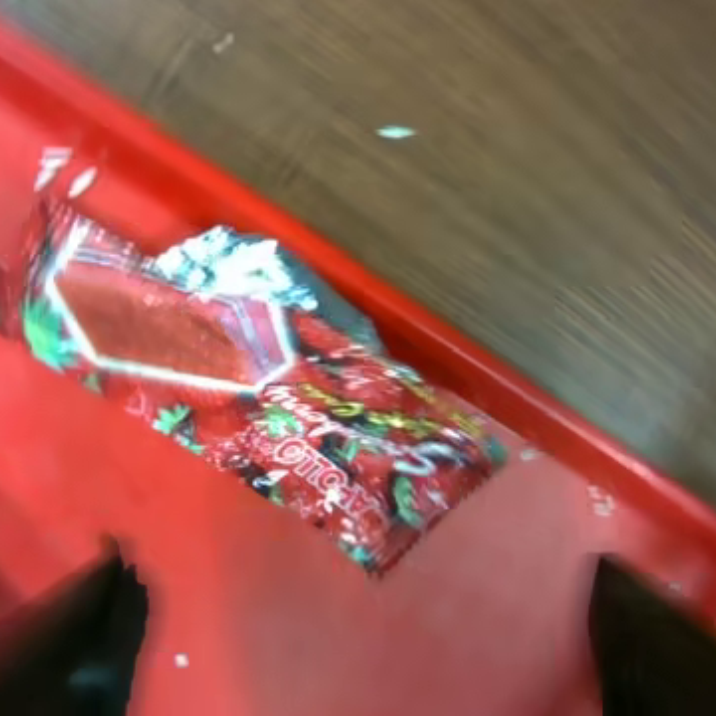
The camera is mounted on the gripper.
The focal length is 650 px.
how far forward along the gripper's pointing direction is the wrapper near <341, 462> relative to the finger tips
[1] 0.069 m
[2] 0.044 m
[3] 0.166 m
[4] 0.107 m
[1]
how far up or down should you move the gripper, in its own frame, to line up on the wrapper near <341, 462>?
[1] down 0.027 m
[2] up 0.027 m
[1]
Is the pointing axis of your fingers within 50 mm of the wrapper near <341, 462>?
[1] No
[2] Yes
[2]
